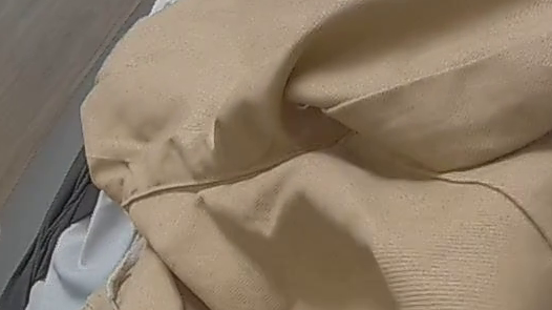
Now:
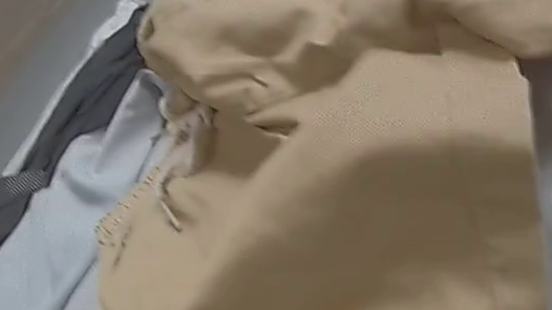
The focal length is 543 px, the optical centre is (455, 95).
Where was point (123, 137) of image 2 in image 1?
[106, 225]
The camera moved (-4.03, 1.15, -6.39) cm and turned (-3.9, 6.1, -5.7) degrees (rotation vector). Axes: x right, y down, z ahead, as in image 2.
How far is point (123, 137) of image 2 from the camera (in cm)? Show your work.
Same point in image 1: (106, 225)
Lens distortion: too large to triangulate
Depth ≈ 40.9 cm
